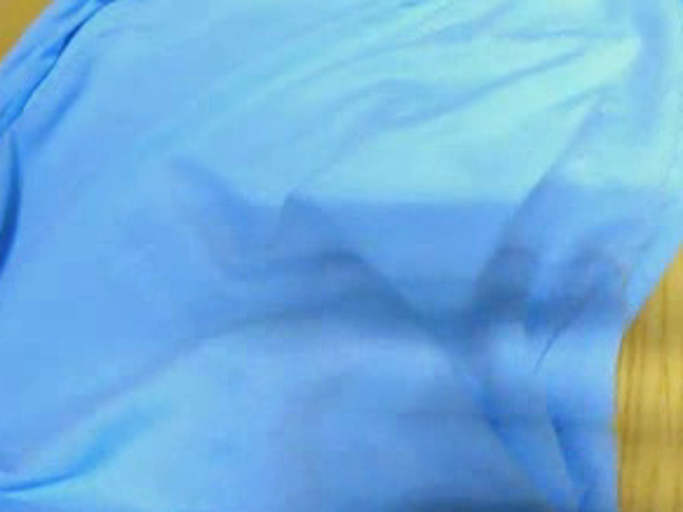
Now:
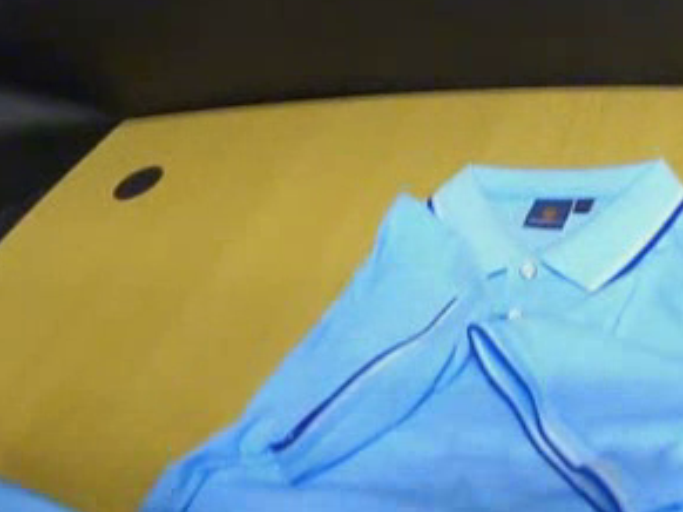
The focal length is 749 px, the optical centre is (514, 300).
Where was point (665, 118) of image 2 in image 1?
out of view
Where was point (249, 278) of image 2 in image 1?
out of view
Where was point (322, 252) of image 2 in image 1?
out of view
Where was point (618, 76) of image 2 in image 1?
out of view
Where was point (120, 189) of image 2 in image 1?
out of view
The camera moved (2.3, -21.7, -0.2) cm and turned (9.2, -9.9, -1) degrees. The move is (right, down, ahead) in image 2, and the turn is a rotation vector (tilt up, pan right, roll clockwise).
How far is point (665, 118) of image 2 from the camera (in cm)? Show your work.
Same point in image 1: out of view, so can't triangulate
Depth by eye ≈ 58.1 cm
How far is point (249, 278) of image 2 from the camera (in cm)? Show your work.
Same point in image 1: out of view, so can't triangulate
Depth by eye ≈ 51.8 cm
